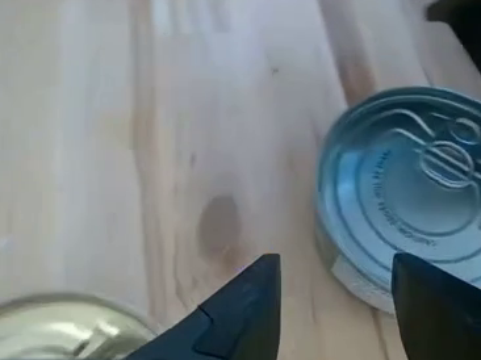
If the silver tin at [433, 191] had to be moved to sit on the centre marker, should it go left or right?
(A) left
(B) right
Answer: (A)
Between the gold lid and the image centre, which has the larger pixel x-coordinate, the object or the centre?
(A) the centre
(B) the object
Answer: (A)
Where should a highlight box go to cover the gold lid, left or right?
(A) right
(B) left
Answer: (B)
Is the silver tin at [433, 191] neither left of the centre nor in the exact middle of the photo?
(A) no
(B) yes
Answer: (B)
